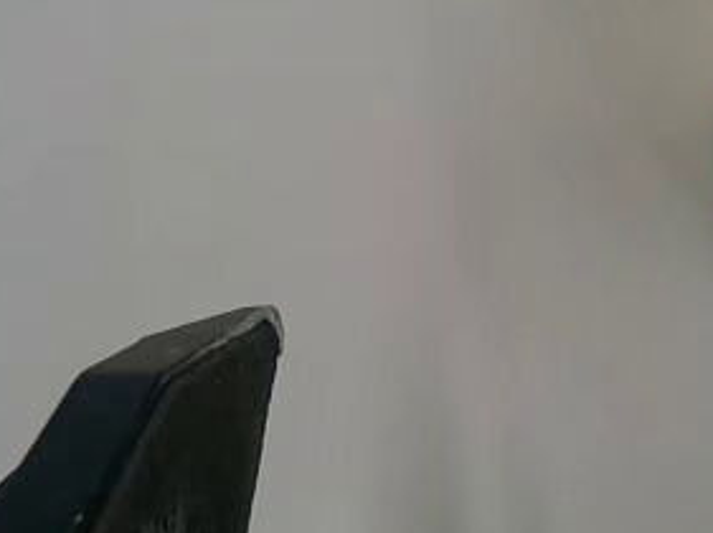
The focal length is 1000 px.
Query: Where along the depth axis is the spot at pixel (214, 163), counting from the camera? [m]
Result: Around 0.235 m.
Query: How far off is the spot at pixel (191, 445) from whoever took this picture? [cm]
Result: About 8.0 cm.
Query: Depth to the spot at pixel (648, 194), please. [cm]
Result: The depth is 21.1 cm.
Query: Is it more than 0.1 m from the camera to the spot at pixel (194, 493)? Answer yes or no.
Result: no
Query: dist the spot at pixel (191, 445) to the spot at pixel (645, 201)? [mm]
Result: Estimated: 153 mm.
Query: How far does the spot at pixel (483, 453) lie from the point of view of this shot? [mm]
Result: Close to 190 mm.
